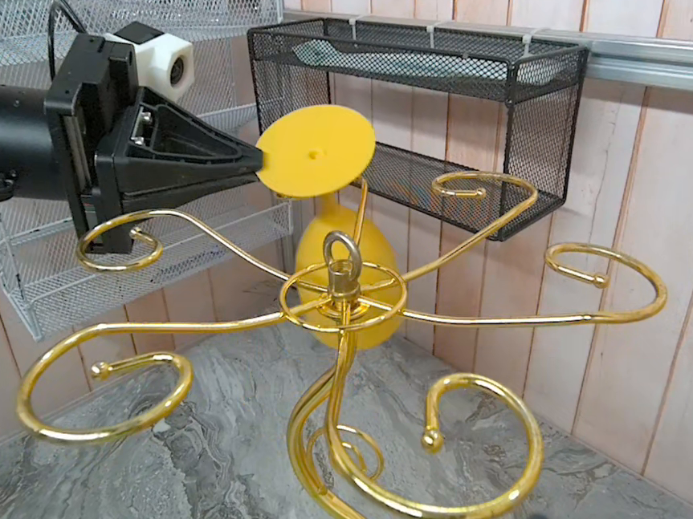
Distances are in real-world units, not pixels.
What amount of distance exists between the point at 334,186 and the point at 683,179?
33.6cm

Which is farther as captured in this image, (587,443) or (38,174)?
(587,443)

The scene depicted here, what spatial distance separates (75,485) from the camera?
578 mm

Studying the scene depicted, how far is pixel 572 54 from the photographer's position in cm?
42.2

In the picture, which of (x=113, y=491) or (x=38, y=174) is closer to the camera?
(x=38, y=174)

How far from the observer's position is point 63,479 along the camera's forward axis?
58.4cm

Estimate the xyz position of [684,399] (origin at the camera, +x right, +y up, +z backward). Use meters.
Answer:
(0.331, -0.126, -0.511)

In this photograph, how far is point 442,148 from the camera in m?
0.640

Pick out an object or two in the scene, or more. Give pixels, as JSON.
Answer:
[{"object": "gold wire wine glass rack", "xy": [344, 307]}]

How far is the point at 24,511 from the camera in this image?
554 mm

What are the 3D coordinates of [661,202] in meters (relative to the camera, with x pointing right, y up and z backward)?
(0.289, 0.050, -0.476)

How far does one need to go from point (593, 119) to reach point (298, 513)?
1.492ft

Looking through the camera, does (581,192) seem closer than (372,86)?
Yes

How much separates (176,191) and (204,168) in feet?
0.063

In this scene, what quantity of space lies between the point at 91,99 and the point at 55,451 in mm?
478

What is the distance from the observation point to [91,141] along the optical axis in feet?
0.945

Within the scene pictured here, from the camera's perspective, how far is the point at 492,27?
511 mm

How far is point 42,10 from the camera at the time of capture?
20.30 inches
